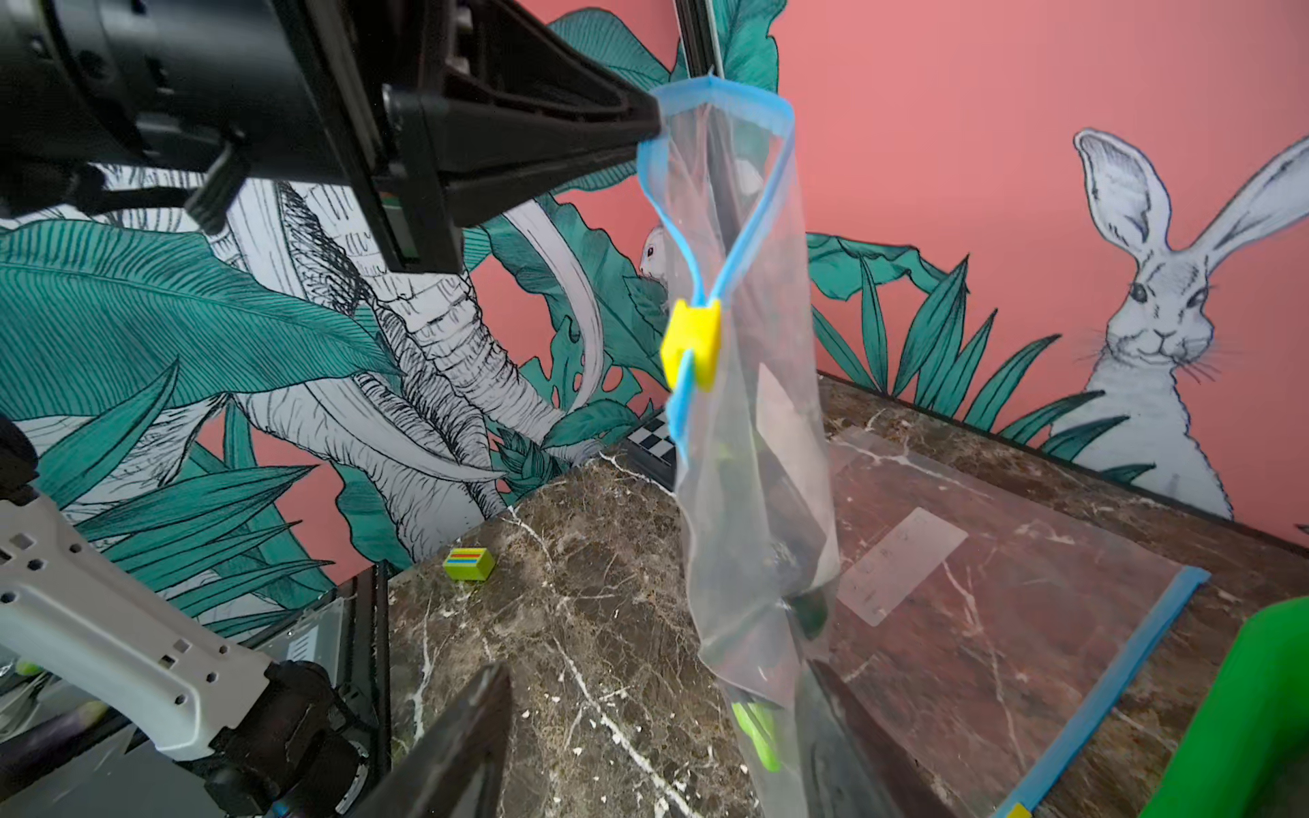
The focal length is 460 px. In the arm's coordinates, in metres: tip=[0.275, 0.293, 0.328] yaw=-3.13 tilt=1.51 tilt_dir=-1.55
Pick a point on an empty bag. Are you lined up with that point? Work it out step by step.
Empty bag: pixel (992, 601)
Going straight down, the gripper lands: below the picture
Gap right in the picture ≈ 0.222 m
Gap up in the picture ≈ 0.212 m
Picture right, in the arm's axes = (cos(yaw), sin(yaw)) = (cos(-3.13), sin(-3.13)) = (-1.000, -0.012)
Picture up, in the arm's axes = (-sin(yaw), cos(yaw)) = (0.012, -1.000)
Move = gap right × picture right + gap up × picture up = 0.222 × (-1.000, -0.012) + 0.212 × (0.012, -1.000) = (-0.219, -0.215) m
Target = tip + move = (0.275, 0.293) + (-0.219, -0.215) = (0.056, 0.078) m
Length of the move = √((-0.219)² + (-0.215)²) = 0.307 m
Lined up (within 0.02 m)? 0.307 ≥ 0.02, so no
